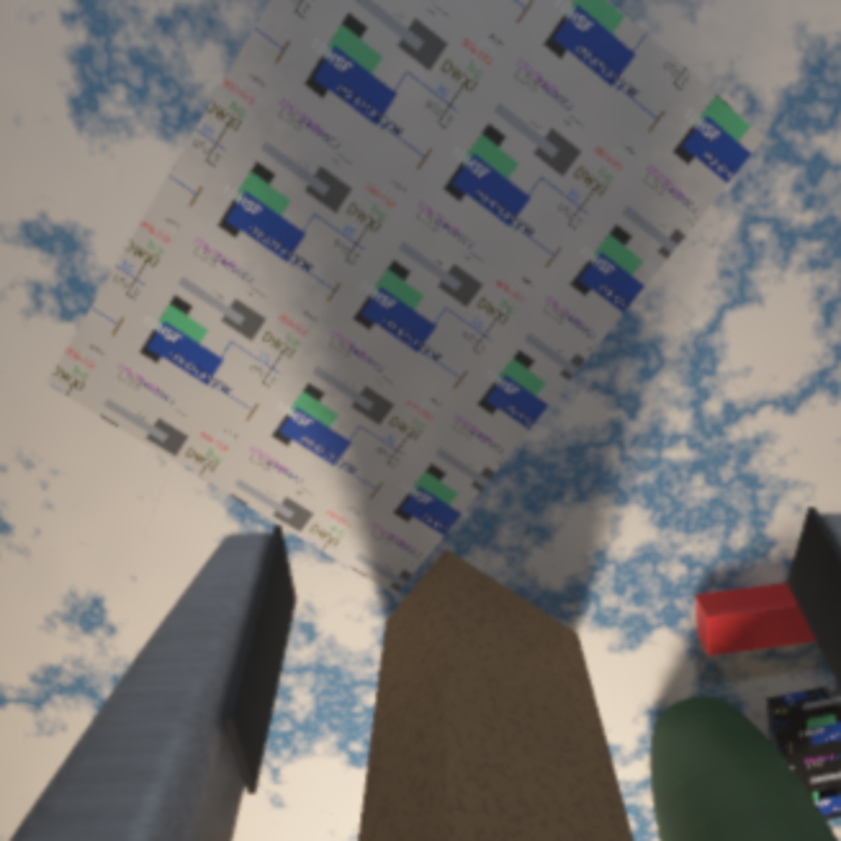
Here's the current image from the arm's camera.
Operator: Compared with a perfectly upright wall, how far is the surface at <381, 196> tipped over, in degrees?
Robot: 90
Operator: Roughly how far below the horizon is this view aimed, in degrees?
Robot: 70
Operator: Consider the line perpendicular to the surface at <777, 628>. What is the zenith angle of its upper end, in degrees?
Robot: 0
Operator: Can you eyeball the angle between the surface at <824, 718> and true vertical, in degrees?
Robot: 90
